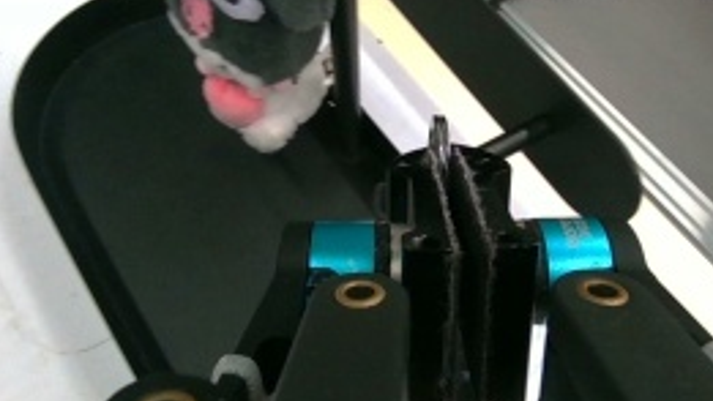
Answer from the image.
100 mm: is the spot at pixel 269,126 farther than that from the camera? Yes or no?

yes

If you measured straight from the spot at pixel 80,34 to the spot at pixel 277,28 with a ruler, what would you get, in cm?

About 18.4 cm.

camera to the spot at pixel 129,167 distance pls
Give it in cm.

Somewhere near 32.1 cm.

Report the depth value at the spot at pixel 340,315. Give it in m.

That's 0.068 m.

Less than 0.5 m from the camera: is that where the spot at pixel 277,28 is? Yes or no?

yes

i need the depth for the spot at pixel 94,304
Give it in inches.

Around 10.8 in.

